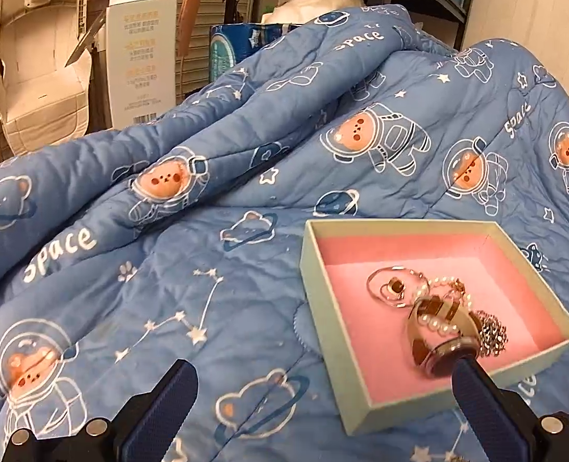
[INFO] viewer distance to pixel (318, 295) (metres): 0.207
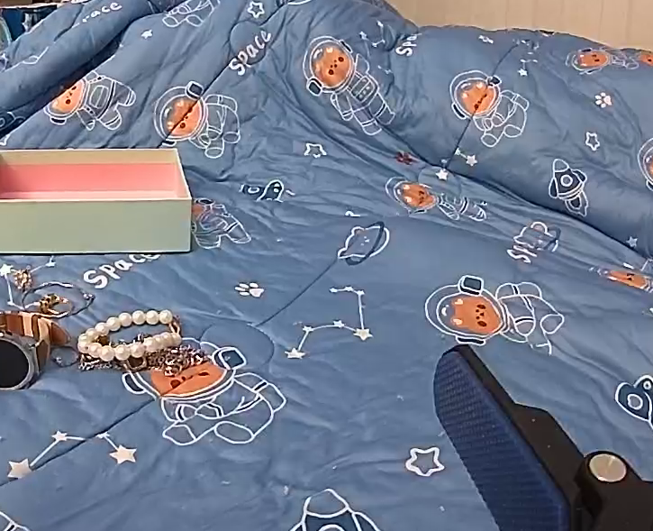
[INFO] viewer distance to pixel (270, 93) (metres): 0.657
